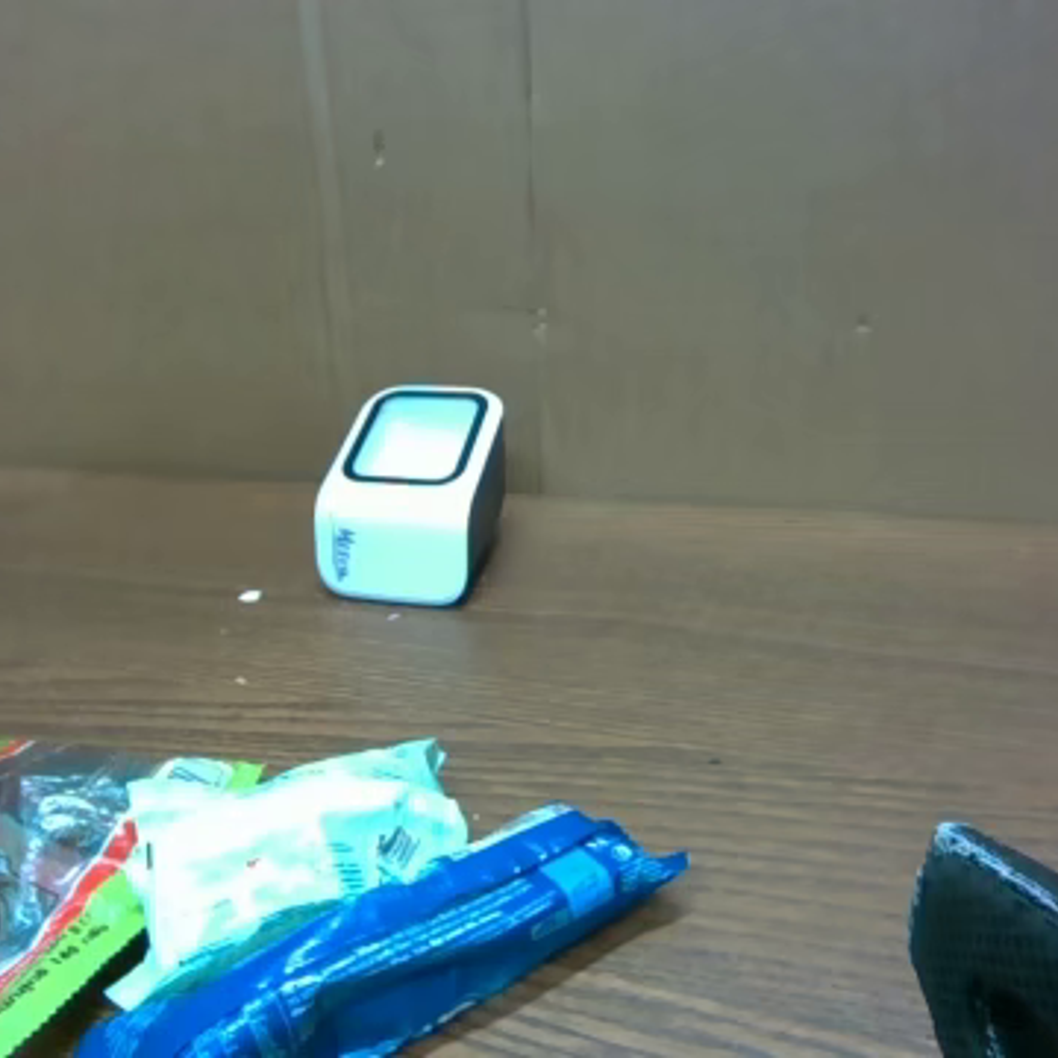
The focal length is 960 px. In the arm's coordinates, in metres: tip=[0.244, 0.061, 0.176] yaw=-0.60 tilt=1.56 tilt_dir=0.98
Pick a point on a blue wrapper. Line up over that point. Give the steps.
Blue wrapper: pixel (433, 941)
Spot straight below the gripper: below the image
Error right in the image ≈ -0.016 m
Error up in the image ≈ 0.127 m
Image right, in the arm's axes = (cos(yaw), sin(yaw)) = (cos(-0.60), sin(-0.60)) = (0.825, -0.565)
Image up, in the arm's axes = (-sin(yaw), cos(yaw)) = (0.565, 0.825)
Move = error right × image right + error up × image up = -0.016 × (0.825, -0.565) + 0.127 × (0.565, 0.825) = (0.059, 0.114) m
Target = tip + move = (0.244, 0.061) + (0.059, 0.114) = (0.303, 0.175) m
Distance to move = √(0.059² + 0.114²) = 0.128 m
Lined up already (within 0.02 m)? 0.128 ≥ 0.02, so no
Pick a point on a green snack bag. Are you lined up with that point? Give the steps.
Green snack bag: pixel (54, 797)
Spot straight below the gripper: below the image
Error right in the image ≈ -0.159 m
Error up in the image ≈ 0.203 m
Image right, in the arm's axes = (cos(yaw), sin(yaw)) = (cos(-0.60), sin(-0.60)) = (0.825, -0.565)
Image up, in the arm's axes = (-sin(yaw), cos(yaw)) = (0.565, 0.825)
Move = error right × image right + error up × image up = -0.159 × (0.825, -0.565) + 0.203 × (0.565, 0.825) = (-0.016, 0.257) m
Target = tip + move = (0.244, 0.061) + (-0.016, 0.257) = (0.228, 0.318) m
Distance to move = √((-0.016)² + 0.257²) = 0.257 m
Lined up (within 0.02 m)? 0.257 ≥ 0.02, so no
